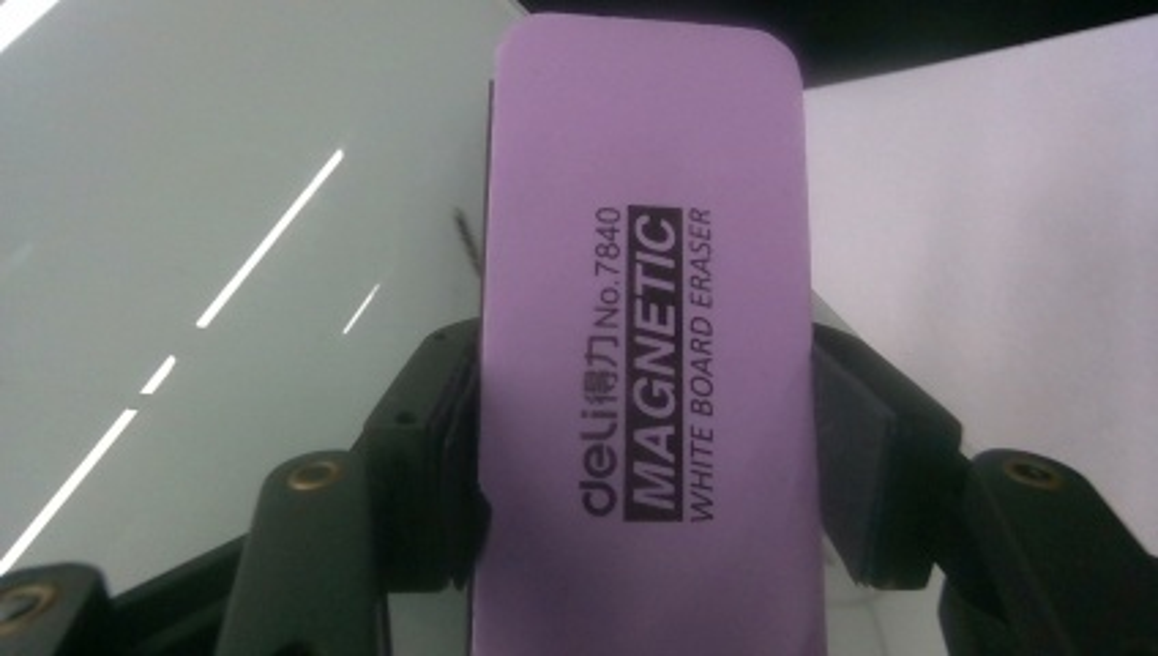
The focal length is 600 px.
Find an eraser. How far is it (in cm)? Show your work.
Pixel: (648, 558)
Edges: (482, 336), (809, 336)
Size in the image = 809 - 482 = 327 px
Physical size ≈ 4.5 cm
Depth = focal length * physical size / size in the image = 600 * 4.5 / 327 = 8.3 cm
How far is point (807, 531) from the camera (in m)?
0.082
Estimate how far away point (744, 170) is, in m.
0.084
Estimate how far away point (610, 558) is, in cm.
7.9
